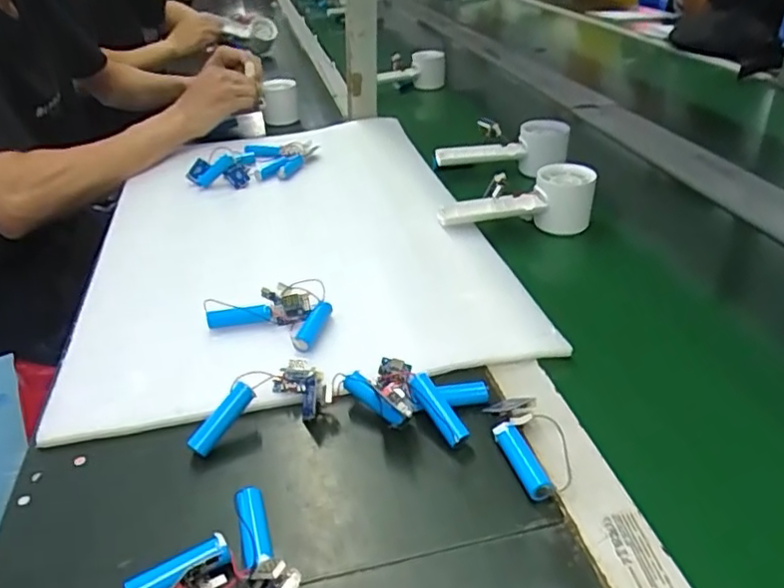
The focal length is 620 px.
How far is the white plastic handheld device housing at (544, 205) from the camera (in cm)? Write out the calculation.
Endpoints: (440, 209), (590, 221)
Real span ≈ 15.1 cm
Span in the image = √((590 - 440)² + (221 - 209)²) = 150 px
Distance from the camera = focal length · real span / span in the image = 620 · 15.1 / 150 = 62.4 cm
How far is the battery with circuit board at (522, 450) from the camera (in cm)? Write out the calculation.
Endpoints: (506, 398), (562, 492)
Real span ≈ 6.5 cm
Span in the image = √((562 - 506)² + (492 - 398)²) = 109 px
Distance from the camera = focal length · real span / span in the image = 620 · 6.5 / 109 = 37.0 cm
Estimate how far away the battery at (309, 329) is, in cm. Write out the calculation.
Endpoints: (329, 302), (297, 349)
Real span ≈ 4.4 cm
Span in the image = √((329 - 297)² + (349 - 302)²) = 57 px
Distance from the camera = focal length · real span / span in the image = 620 · 4.4 / 57 = 47.9 cm
